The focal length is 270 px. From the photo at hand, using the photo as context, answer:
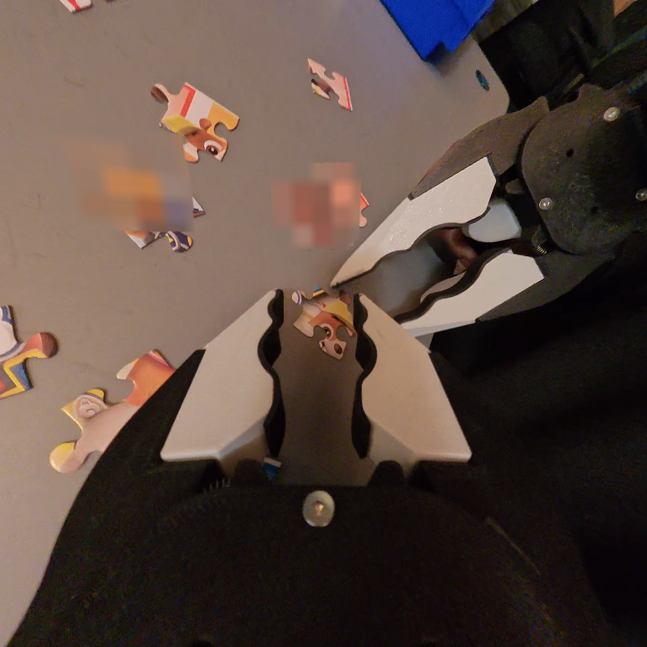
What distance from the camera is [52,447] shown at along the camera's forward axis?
10.0 centimetres

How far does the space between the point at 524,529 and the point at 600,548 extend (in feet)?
0.482

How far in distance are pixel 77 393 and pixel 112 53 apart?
173 millimetres

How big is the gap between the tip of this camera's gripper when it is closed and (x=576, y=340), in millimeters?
186

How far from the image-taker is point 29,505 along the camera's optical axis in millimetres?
94

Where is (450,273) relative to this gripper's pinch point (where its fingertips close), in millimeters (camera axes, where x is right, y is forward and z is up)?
(122, 108, 34)

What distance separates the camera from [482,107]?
393 millimetres

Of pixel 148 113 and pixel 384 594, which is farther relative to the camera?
pixel 148 113

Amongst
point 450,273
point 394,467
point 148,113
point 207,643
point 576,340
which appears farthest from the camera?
point 450,273

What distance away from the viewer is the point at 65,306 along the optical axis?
0.364 feet

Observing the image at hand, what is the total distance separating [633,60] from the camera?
121.1cm

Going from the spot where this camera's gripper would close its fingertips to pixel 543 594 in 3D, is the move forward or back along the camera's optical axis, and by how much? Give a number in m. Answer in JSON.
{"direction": "back", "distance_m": 0.112}

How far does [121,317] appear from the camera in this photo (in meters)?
0.119

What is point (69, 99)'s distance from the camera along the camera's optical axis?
12.7cm

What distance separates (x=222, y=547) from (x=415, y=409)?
53 mm

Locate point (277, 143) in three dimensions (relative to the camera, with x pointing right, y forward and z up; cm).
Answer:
(-3.2, 18.6, 12.3)

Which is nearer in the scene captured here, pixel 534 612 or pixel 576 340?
pixel 534 612

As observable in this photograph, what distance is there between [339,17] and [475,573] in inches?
15.44

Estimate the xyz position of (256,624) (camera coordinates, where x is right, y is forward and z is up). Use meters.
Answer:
(-0.009, 0.038, -0.042)

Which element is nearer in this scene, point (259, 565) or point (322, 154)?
point (259, 565)

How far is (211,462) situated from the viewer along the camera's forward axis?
6.2cm

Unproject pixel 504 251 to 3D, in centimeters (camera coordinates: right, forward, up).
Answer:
(9.7, 14.5, 3.9)

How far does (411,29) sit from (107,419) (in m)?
0.464

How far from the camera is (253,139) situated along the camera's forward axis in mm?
177

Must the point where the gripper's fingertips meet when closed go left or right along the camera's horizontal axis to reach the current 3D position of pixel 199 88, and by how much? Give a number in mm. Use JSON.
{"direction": "left", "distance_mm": 75}

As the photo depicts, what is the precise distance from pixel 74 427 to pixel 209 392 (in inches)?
2.79

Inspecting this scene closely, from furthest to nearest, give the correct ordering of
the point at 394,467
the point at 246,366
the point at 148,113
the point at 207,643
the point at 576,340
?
the point at 576,340 → the point at 148,113 → the point at 246,366 → the point at 394,467 → the point at 207,643
